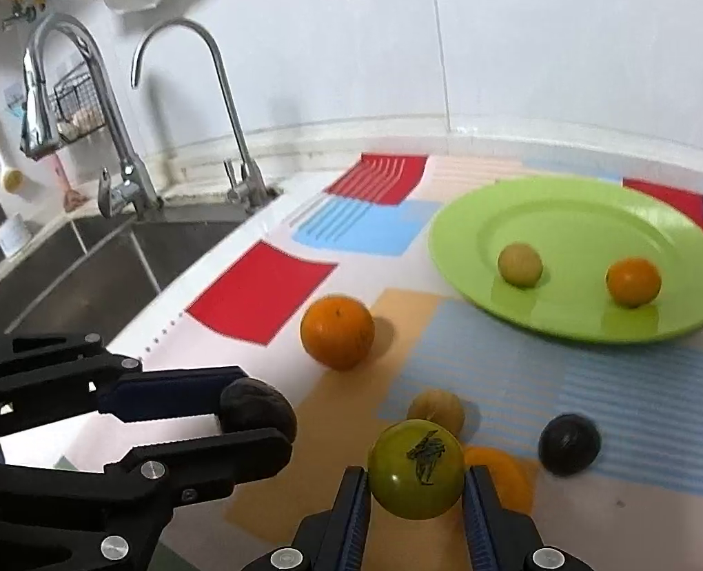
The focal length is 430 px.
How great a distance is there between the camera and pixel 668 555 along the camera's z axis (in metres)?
0.105

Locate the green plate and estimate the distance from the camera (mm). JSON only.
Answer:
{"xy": [693, 249], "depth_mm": 236}

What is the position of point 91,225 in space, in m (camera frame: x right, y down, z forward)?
(-0.519, -0.142, 0.729)

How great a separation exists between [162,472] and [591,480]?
0.163 metres

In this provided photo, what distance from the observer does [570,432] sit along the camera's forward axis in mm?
144

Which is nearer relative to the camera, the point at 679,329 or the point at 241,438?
the point at 241,438

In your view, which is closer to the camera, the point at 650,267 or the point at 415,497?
the point at 415,497

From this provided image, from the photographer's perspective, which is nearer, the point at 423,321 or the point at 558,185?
the point at 423,321

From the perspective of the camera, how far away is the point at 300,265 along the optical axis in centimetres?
33.8

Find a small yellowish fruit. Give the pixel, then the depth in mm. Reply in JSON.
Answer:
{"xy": [519, 264], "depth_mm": 242}

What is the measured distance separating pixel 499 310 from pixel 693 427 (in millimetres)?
122

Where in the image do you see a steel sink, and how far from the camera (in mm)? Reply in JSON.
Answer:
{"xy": [86, 269], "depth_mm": 594}

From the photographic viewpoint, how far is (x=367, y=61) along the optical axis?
437 millimetres

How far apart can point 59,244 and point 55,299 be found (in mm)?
243

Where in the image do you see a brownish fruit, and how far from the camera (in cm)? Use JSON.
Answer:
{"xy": [435, 407], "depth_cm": 17.0}

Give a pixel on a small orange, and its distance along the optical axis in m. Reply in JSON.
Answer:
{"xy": [633, 281], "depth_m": 0.205}

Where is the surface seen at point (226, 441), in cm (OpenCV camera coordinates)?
(-3.7, 4.3, 11.3)

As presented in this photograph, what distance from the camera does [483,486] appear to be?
0.090 m

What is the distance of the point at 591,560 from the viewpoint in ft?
0.382

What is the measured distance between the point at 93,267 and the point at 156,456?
2.075ft

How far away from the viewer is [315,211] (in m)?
0.398

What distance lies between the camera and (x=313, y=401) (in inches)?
8.64
